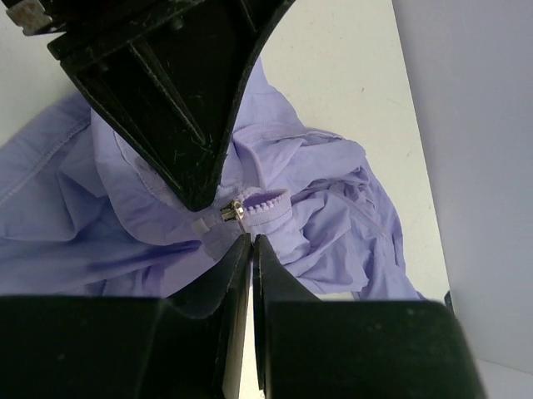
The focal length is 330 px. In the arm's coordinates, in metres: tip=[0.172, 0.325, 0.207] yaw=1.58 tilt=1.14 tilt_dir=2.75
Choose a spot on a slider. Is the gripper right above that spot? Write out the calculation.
Slider: at (231, 213)
Where the gripper would land: (218, 239)
Gap right in the picture ≈ -0.004 m
Gap up in the picture ≈ 0.013 m
Picture right, in the arm's axes = (cos(yaw), sin(yaw)) = (cos(1.58), sin(1.58)) = (-0.009, 1.000)
Picture up, in the arm's axes = (-sin(yaw), cos(yaw)) = (-1.000, -0.009)
Move = gap right × picture right + gap up × picture up = -0.004 × (-0.009, 1.000) + 0.013 × (-1.000, -0.009) = (-0.013, -0.004) m
New position = tip + move = (0.172, 0.325) + (-0.013, -0.004) = (0.159, 0.321) m
Length of the move = √((-0.013)² + (-0.004)²) = 0.014 m
Lined up (within 0.02 m)? 0.014 < 0.02, so yes
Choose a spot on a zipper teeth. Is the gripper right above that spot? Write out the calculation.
Zipper teeth: at (265, 204)
Where the gripper would land: (218, 239)
Gap right in the picture ≈ 0.011 m
Gap up in the picture ≈ 0.018 m
Picture right, in the arm's axes = (cos(yaw), sin(yaw)) = (cos(1.58), sin(1.58)) = (-0.009, 1.000)
Picture up, in the arm's axes = (-sin(yaw), cos(yaw)) = (-1.000, -0.009)
Move = gap right × picture right + gap up × picture up = 0.011 × (-0.009, 1.000) + 0.018 × (-1.000, -0.009) = (-0.018, 0.011) m
New position = tip + move = (0.172, 0.325) + (-0.018, 0.011) = (0.154, 0.336) m
Length of the move = √((-0.018)² + 0.011²) = 0.021 m
Lined up (within 0.02 m)? 0.021 ≥ 0.02, so no
